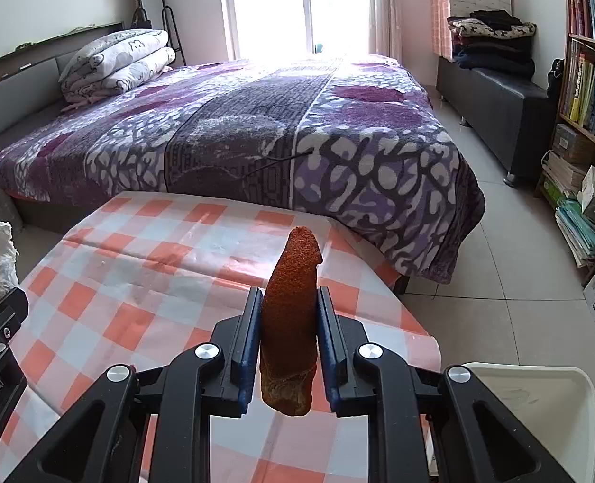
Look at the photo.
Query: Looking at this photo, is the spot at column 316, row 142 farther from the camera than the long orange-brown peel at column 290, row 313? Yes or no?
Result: Yes.
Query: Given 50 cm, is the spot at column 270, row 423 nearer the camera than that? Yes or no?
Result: Yes.
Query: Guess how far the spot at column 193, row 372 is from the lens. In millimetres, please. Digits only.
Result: 68
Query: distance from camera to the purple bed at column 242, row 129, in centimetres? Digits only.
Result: 49.5
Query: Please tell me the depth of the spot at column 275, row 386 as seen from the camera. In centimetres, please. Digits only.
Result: 11.0
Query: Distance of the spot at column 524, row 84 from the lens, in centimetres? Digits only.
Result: 84.1
